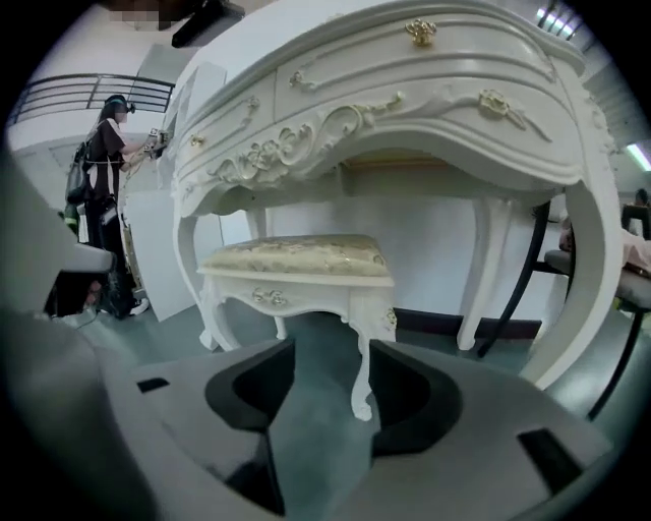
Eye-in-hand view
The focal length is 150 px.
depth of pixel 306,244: 23.0 cm.
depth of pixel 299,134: 14.7 cm.
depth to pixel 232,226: 80.6 cm.
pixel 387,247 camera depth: 53.3 cm.
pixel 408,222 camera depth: 48.1 cm.
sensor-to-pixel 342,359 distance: 48.6 cm.
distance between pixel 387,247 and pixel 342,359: 43.0 cm.
